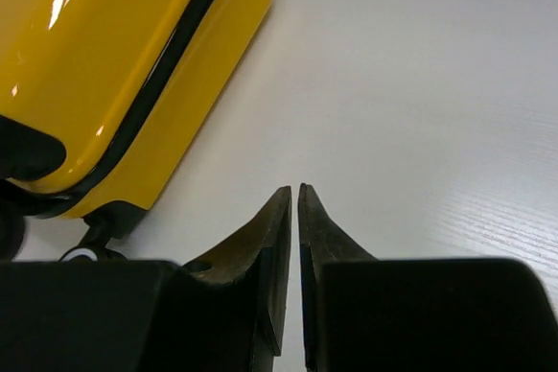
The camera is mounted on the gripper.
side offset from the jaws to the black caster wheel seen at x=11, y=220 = Left by 10 inches
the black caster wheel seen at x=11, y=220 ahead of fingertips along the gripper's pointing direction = 3 inches
